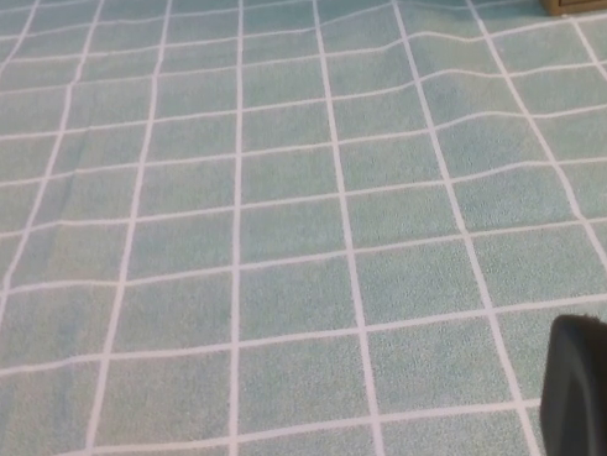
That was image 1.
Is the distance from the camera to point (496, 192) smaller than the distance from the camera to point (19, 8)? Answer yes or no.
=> yes
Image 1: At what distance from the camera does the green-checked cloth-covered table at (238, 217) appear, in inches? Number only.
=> 12.4
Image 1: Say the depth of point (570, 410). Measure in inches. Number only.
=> 4.0
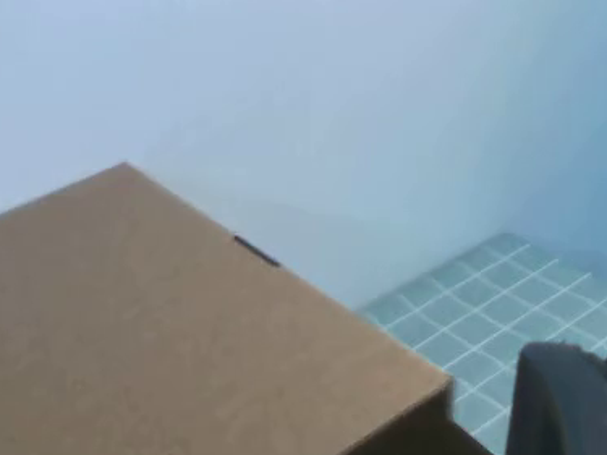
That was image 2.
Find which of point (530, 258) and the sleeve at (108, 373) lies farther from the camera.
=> point (530, 258)
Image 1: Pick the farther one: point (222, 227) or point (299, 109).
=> point (299, 109)
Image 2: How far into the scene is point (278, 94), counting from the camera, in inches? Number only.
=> 26.3
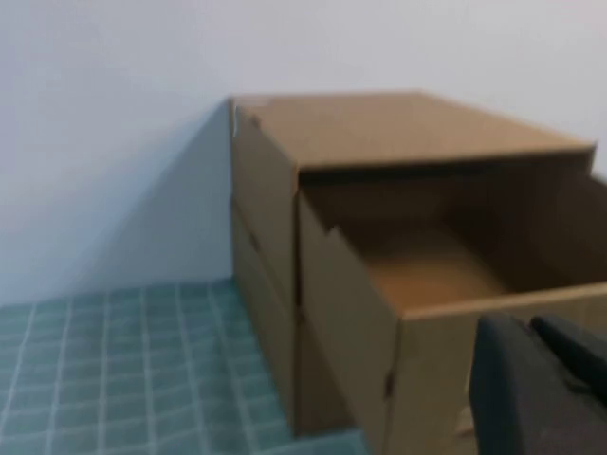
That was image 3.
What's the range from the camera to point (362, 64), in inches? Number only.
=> 25.2
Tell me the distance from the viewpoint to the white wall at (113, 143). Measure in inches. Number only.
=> 23.8
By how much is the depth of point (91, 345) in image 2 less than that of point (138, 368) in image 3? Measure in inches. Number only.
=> 2.9
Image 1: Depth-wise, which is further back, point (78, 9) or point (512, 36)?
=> point (78, 9)
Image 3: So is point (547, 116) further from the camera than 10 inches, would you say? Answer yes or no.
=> yes
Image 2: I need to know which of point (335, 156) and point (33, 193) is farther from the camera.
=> point (335, 156)
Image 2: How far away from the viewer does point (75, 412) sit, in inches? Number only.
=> 16.9
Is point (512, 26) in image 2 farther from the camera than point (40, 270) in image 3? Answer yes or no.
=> yes
